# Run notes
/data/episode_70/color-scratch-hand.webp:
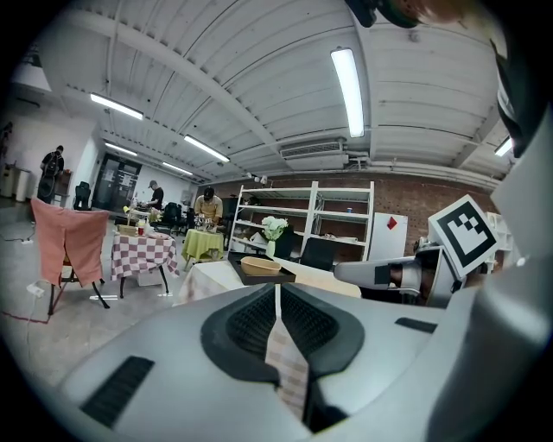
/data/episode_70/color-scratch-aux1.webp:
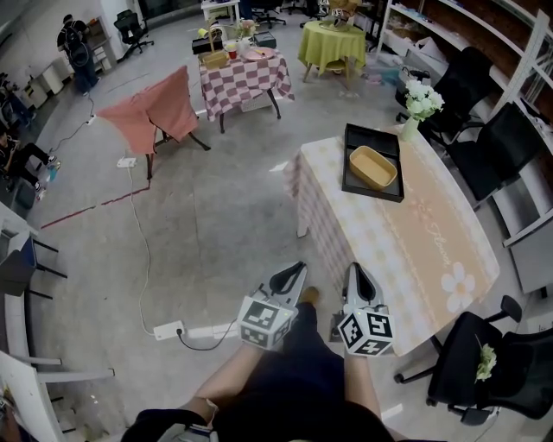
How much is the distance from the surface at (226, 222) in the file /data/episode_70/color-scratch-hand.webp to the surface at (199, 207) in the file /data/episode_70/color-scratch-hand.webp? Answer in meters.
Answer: 1.87 m.
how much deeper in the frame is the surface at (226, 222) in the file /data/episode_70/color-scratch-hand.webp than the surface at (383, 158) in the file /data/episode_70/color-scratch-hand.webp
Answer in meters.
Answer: 1.88 m.
